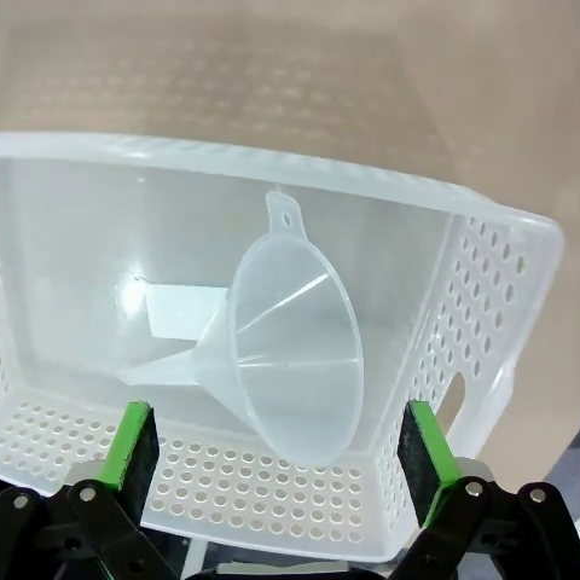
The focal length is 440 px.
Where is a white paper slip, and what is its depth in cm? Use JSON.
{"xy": [184, 312], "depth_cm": 24.1}
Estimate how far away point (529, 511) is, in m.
0.079
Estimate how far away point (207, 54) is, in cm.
17.6
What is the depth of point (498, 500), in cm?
8.8
